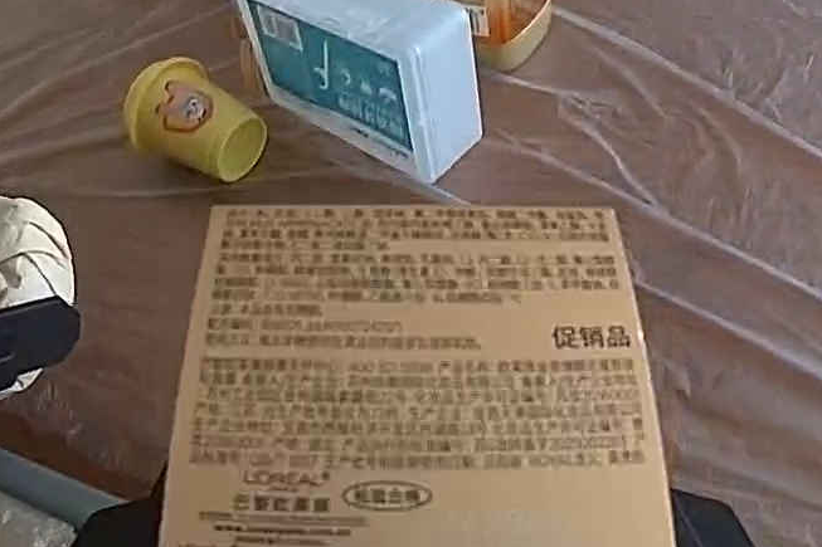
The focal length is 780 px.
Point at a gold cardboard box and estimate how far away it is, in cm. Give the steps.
Location: (419, 410)
Opposite edges: (174, 418), (657, 418)
Size in the image = 657 - 174 = 483 px
True size: about 5.7 cm
Distance = focal length * true size / size in the image = 780 * 5.7 / 483 = 9.2 cm
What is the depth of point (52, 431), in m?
0.207
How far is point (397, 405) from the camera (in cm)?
8.7
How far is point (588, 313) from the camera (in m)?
0.095
